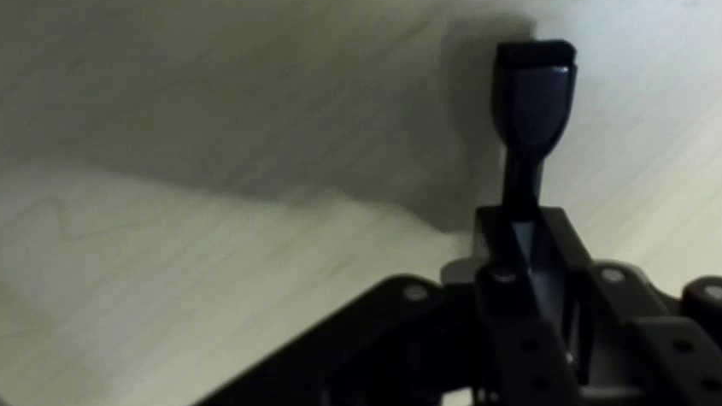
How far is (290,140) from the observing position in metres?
0.162

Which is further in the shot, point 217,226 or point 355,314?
point 217,226

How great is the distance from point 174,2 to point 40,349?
0.359 ft

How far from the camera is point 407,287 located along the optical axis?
120 millimetres

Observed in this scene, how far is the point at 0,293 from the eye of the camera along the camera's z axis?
0.176m

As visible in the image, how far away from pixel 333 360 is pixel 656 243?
13.6 cm

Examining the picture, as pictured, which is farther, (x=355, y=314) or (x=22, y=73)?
(x=22, y=73)

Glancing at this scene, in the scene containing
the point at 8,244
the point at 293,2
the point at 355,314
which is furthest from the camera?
the point at 8,244

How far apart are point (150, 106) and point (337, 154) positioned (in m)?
0.047

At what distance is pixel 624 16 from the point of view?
0.153m

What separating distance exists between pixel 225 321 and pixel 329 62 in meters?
0.085

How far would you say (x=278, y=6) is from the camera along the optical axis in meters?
0.144

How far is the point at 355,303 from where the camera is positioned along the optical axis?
11.7 cm

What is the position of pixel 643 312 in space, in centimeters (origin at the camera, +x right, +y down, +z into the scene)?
(5.1, 2.0, 11.1)

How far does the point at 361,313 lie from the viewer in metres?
0.114

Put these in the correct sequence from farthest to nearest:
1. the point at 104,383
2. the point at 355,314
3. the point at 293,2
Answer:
the point at 104,383 > the point at 293,2 > the point at 355,314

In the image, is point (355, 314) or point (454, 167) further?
point (454, 167)

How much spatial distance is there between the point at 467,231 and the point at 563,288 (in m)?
0.047

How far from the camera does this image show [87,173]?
16.1 cm

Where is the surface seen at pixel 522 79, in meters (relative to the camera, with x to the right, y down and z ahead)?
(0.036, -0.028, 0.138)

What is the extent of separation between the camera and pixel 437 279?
0.627 ft

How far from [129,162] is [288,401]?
0.091 m

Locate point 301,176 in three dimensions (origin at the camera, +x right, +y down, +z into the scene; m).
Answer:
(-0.016, -0.007, 0.168)
